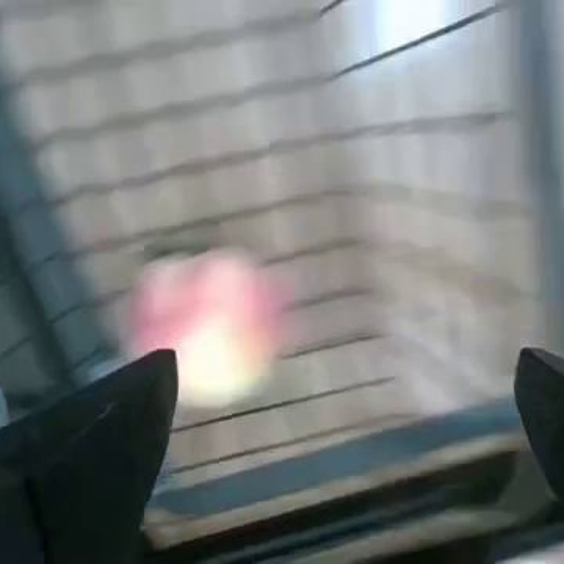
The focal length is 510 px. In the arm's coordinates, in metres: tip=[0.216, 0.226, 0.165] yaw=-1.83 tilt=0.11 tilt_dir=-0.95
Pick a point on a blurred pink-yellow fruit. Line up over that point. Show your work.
Blurred pink-yellow fruit: at (204, 332)
Where the gripper would land: (293, 233)
Gap right in the picture ~ -0.042 m
Gap up in the picture ~ -0.031 m
Picture right, in the arm's axes = (cos(yaw), sin(yaw)) = (cos(-1.83), sin(-1.83)) = (-0.256, -0.967)
Picture up, in the arm's axes = (-sin(yaw), cos(yaw)) = (0.967, -0.256)
Move = gap right * picture right + gap up * picture up = -0.042 * (-0.256, -0.967) + (-0.031) * (0.967, -0.256) = (-0.019, 0.049) m
Target = tip + move = (0.216, 0.226) + (-0.019, 0.049) = (0.197, 0.275) m
Length of the move = sqrt((-0.019)**2 + 0.049**2) = 0.053 m
Lined up before the move (within 0.02 m)? 0.053 >= 0.02, so no
